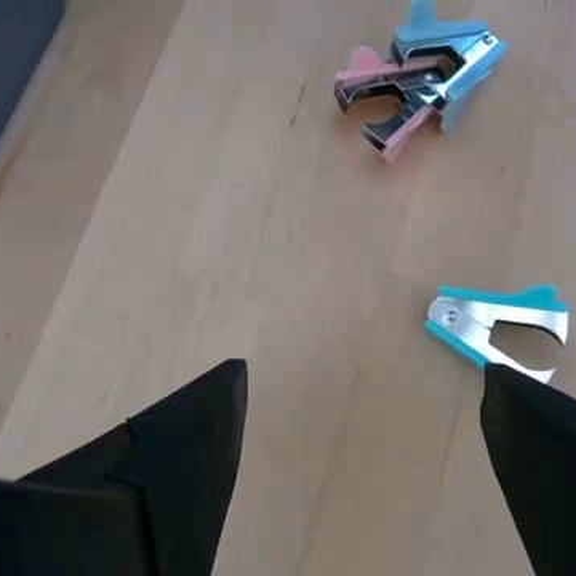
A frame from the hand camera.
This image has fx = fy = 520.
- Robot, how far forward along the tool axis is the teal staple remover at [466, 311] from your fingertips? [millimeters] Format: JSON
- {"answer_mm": 105}
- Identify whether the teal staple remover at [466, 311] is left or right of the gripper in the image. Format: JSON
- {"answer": "right"}
